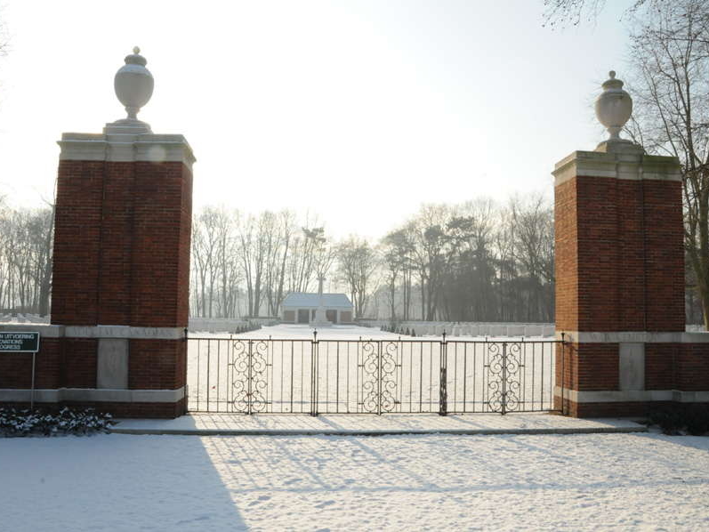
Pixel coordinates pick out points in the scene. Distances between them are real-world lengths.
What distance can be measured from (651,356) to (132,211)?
9059mm

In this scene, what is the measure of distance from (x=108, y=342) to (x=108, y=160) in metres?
2.97

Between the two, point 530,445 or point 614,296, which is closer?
point 530,445

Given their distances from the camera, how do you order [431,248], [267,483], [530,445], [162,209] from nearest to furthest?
[267,483] → [530,445] → [162,209] → [431,248]

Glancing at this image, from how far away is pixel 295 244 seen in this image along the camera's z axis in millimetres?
71150

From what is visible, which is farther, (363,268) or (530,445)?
(363,268)

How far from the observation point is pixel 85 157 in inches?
349

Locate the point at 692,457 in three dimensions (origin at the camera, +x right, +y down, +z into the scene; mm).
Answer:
(4349, 2466, 6914)

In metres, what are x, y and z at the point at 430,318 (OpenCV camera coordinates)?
(8.90, 6.12, 63.53)

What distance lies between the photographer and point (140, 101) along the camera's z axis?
931cm

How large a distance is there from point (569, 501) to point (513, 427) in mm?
3090

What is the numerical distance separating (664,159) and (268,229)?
63285 millimetres

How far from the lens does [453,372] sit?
1634cm

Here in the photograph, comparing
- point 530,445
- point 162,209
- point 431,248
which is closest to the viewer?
point 530,445

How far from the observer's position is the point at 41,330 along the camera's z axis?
8.51 m

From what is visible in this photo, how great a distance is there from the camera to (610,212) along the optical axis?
9.23m

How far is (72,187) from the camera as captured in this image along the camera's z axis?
8784mm

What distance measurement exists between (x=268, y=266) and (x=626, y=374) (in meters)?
63.9

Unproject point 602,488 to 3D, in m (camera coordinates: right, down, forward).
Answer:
(2.59, 2.32, 5.61)

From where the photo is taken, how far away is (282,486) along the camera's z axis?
221 inches

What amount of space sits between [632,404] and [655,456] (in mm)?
2433

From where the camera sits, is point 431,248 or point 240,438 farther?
point 431,248

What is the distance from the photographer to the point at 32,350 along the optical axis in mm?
8390
